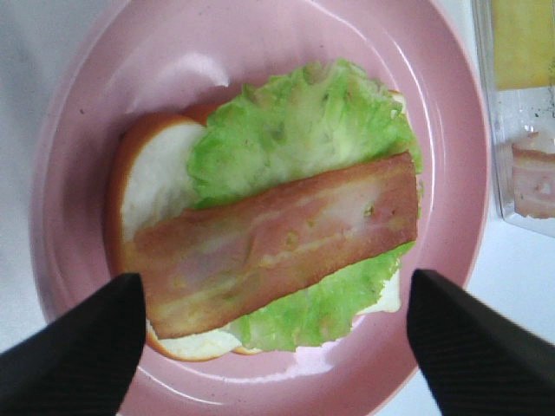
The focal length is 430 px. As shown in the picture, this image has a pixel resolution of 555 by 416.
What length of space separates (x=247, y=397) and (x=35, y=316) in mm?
96

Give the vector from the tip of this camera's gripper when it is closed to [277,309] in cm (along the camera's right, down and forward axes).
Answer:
(0.1, 1.7, 5.1)

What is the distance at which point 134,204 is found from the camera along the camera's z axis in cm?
14.0

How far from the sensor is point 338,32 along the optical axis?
19.1 centimetres

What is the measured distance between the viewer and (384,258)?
7.80 inches

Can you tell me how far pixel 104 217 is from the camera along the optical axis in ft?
0.487

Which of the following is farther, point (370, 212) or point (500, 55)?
point (500, 55)

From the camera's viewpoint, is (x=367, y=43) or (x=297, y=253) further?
(x=367, y=43)

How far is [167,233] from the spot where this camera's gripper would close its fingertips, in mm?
42

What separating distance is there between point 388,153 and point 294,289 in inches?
2.81

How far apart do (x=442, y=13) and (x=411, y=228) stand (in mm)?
94

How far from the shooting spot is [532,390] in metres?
0.068

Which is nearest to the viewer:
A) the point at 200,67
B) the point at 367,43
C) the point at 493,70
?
the point at 200,67

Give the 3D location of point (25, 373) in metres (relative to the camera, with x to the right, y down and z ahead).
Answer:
(-0.041, 0.030, 0.071)

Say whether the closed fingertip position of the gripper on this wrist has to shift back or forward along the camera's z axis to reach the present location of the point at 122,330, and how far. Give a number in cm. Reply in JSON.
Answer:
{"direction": "back", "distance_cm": 1.7}

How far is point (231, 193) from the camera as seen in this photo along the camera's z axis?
15.0 centimetres

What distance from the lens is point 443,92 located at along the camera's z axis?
21.0 cm

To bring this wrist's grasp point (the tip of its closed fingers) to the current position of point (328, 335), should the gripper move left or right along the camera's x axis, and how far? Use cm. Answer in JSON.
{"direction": "right", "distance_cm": 2.3}

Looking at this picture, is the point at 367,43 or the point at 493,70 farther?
the point at 493,70

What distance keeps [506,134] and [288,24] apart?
0.165 meters

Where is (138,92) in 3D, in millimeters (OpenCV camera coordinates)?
(-48, -34, 152)

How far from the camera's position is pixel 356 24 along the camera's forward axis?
0.630 ft

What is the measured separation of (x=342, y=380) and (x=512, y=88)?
18.8 centimetres

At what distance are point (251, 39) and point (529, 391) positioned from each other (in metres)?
0.148

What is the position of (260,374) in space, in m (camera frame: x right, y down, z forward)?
(-0.007, 0.085, 0.198)

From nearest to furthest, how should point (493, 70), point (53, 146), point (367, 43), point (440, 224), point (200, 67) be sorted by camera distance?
point (53, 146)
point (200, 67)
point (367, 43)
point (440, 224)
point (493, 70)

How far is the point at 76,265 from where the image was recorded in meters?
0.140
